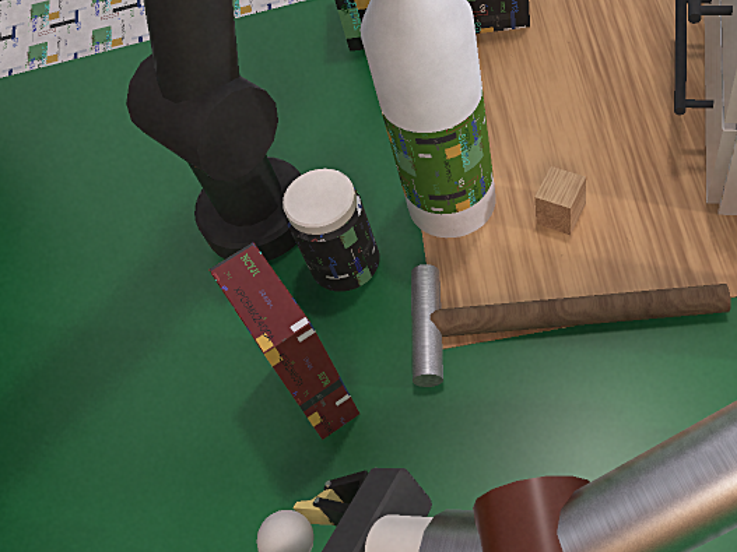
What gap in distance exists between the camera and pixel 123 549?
0.728 metres

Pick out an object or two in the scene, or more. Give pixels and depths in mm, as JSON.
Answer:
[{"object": "block", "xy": [560, 200], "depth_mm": 767}, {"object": "ball", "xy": [285, 535], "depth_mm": 601}, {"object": "jar", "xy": [332, 229], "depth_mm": 731}]

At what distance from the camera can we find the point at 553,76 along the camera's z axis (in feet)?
2.971

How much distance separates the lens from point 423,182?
75.5 cm

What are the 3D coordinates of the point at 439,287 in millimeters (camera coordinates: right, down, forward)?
(66, 10, 779)

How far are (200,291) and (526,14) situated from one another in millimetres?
465

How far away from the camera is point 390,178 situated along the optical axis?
0.877 meters

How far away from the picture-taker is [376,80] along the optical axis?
0.672 meters

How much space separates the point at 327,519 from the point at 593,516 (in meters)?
0.240

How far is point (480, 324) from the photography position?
743 millimetres

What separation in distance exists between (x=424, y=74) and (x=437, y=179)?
0.128 m

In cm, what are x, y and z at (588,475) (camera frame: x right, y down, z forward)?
(17.7, 16.1, 67.7)

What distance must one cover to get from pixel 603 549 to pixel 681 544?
3.8 centimetres

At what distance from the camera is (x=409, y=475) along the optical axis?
570 millimetres

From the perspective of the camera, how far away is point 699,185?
0.796m
